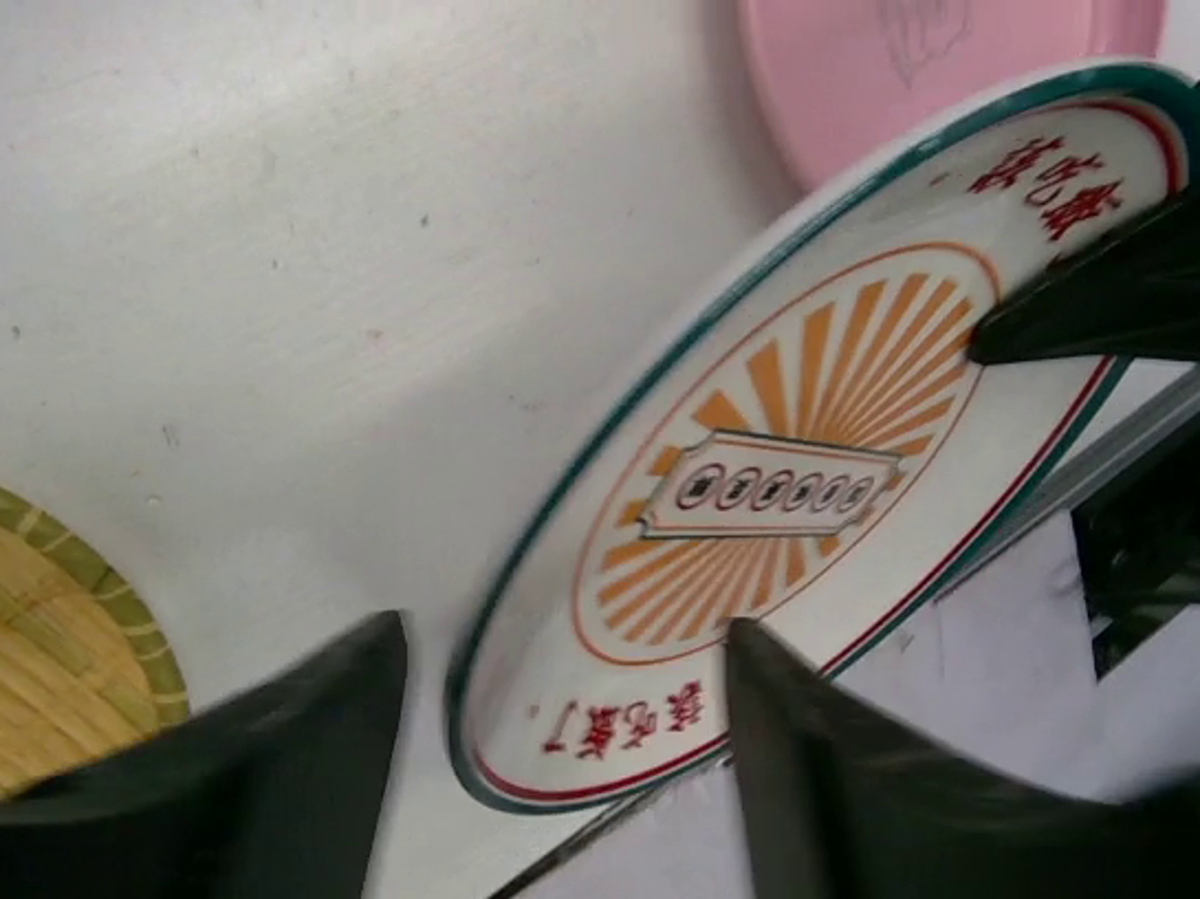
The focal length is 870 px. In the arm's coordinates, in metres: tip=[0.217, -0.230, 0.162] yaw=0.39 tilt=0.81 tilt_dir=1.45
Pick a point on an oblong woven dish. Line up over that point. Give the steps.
Oblong woven dish: at (40, 662)
Spot straight below the gripper: (376, 511)
Offset right in the picture ≈ -0.094 m
Offset up in the picture ≈ -0.033 m
Picture right, in the arm's axes = (cos(yaw), sin(yaw)) = (cos(0.39), sin(0.39)) = (0.925, 0.380)
Picture up, in the arm's axes = (-sin(yaw), cos(yaw)) = (-0.380, 0.925)
Move = offset right * picture right + offset up * picture up = -0.094 * (0.925, 0.380) + (-0.033) * (-0.380, 0.925) = (-0.074, -0.066) m
Goal = tip + move = (0.217, -0.230) + (-0.074, -0.066) = (0.143, -0.296) m
Length of the move = sqrt((-0.074)^2 + (-0.066)^2) = 0.099 m
Already lined up (within 0.02 m)? 0.099 >= 0.02, so no
